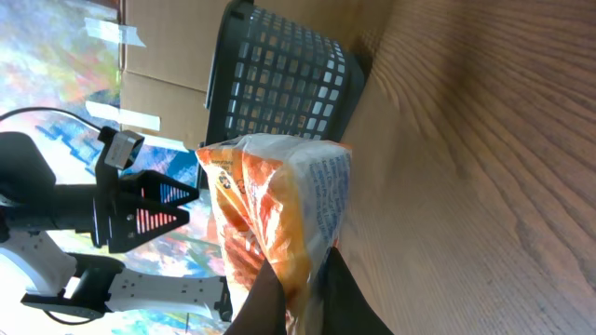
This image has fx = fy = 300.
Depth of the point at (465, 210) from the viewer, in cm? 25.6 centimetres
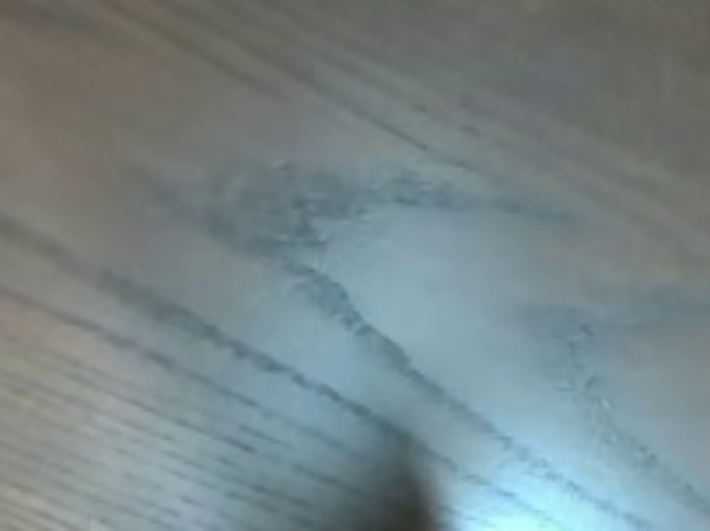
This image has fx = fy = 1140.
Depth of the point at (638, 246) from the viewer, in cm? 32.0 centimetres
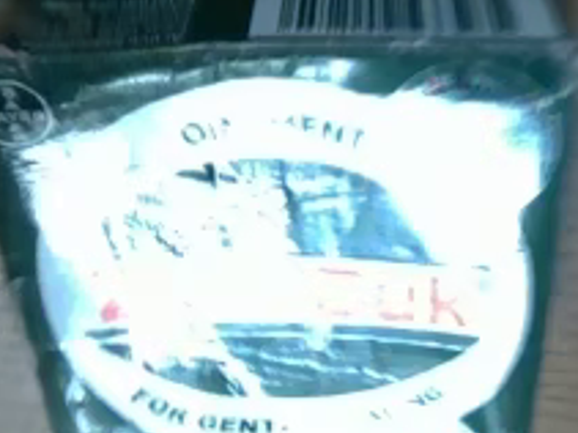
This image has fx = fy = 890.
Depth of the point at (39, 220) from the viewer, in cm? 9.9 centimetres
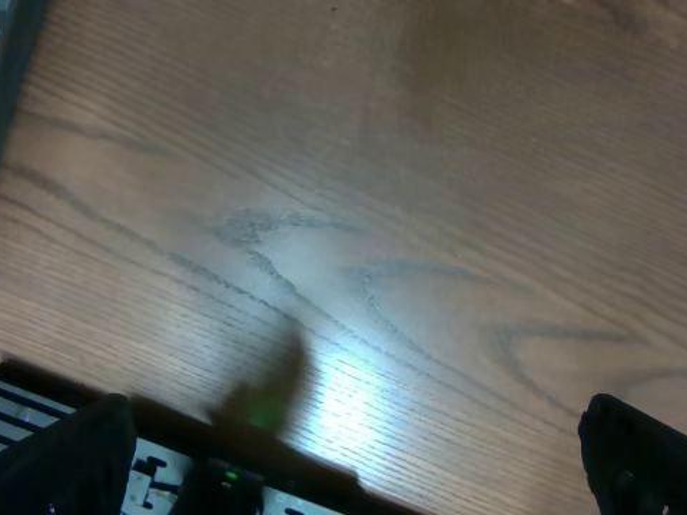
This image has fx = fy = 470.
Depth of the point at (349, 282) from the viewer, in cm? 33.6 centimetres
